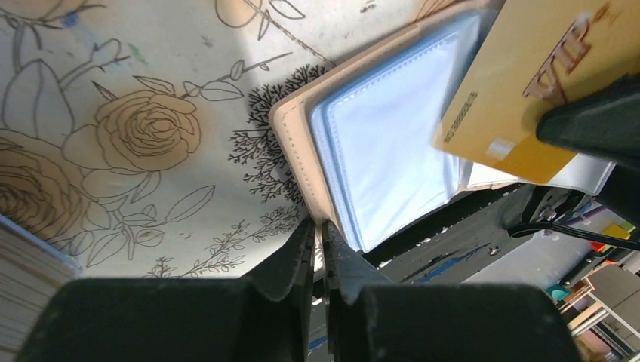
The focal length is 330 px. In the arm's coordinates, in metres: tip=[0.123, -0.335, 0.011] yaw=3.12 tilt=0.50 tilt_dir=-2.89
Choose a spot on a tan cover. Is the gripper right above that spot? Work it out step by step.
Tan cover: pixel (290, 111)
Spot straight below the gripper: (314, 221)
Error right in the image ~ -0.010 m
Error up in the image ~ 0.063 m
Image right, in the arm's axes = (cos(yaw), sin(yaw)) = (cos(3.12), sin(3.12)) = (-1.000, 0.022)
Image up, in the arm's axes = (-sin(yaw), cos(yaw)) = (-0.022, -1.000)
Move = error right * image right + error up * image up = -0.010 * (-1.000, 0.022) + 0.063 * (-0.022, -1.000) = (0.009, -0.063) m
New position = tip + move = (0.123, -0.335) + (0.009, -0.063) = (0.132, -0.398) m
Length of the move = sqrt(0.009**2 + (-0.063)**2) = 0.064 m
Lined up (within 0.02 m)? 0.064 >= 0.02, so no
